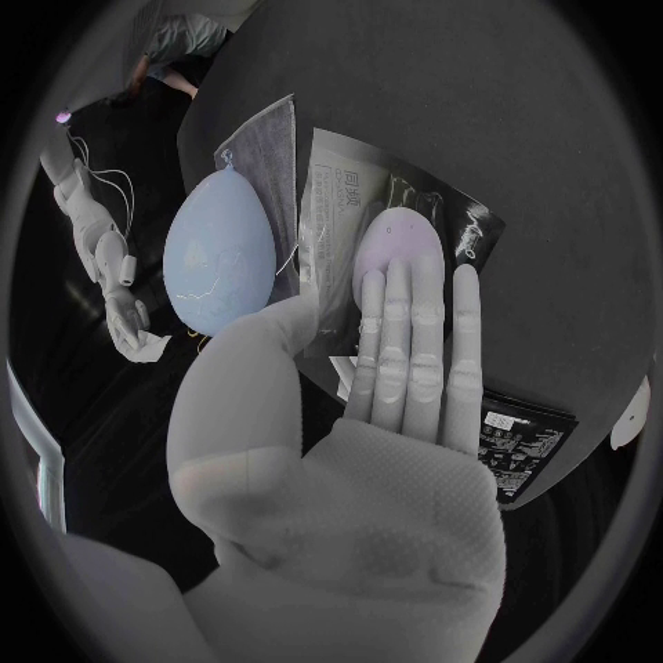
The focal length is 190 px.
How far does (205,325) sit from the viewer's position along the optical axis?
20.8 cm
